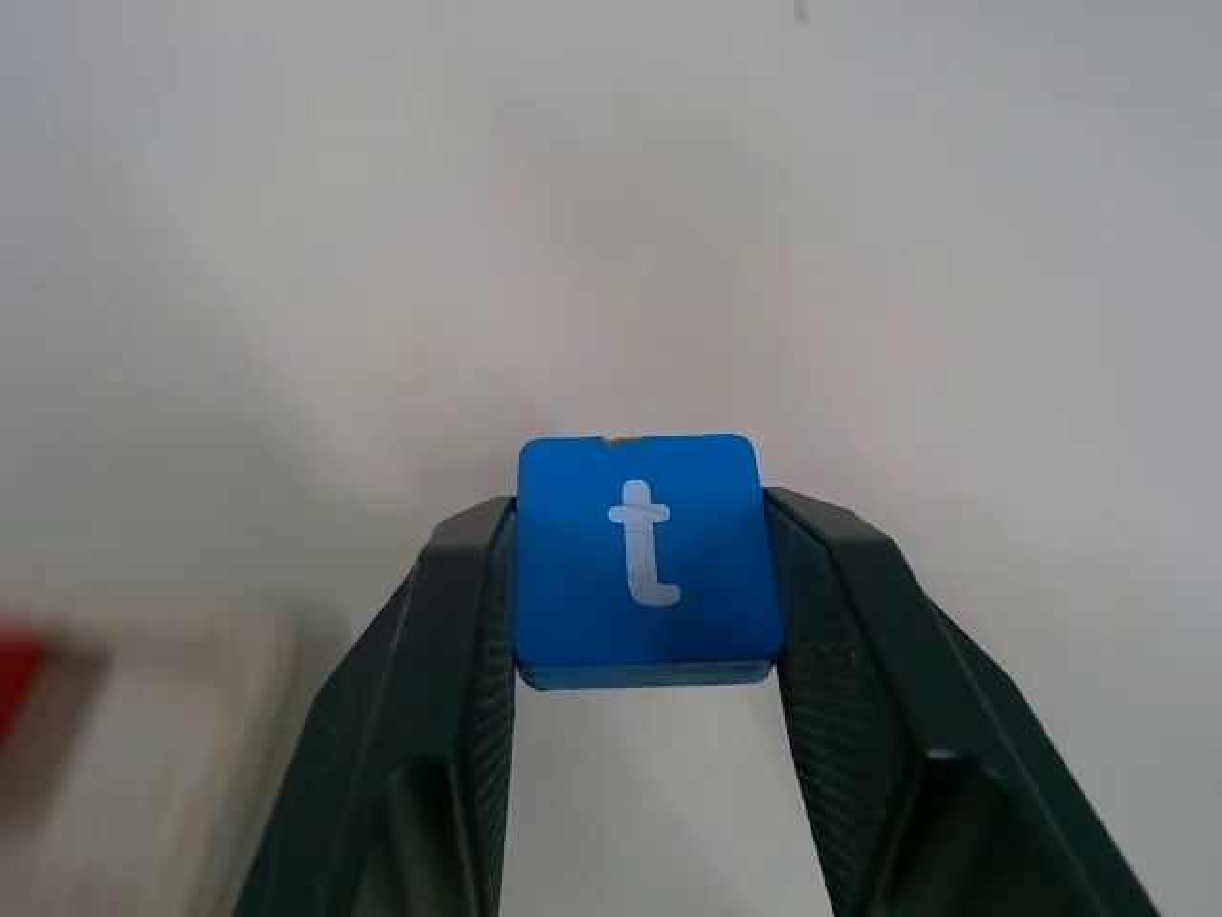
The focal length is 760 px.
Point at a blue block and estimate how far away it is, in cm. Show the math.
Location: (646, 583)
Opposite edges: (643, 438), (649, 683)
Apparent size = √((649 - 643)² + (683 - 438)²) = 245 px
True size ≈ 3.3 cm
Depth = focal length × true size / apparent size = 760 × 3.3 / 245 = 10.2 cm
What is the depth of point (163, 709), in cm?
11.9
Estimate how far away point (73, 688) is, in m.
0.122
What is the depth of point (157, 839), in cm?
10.9
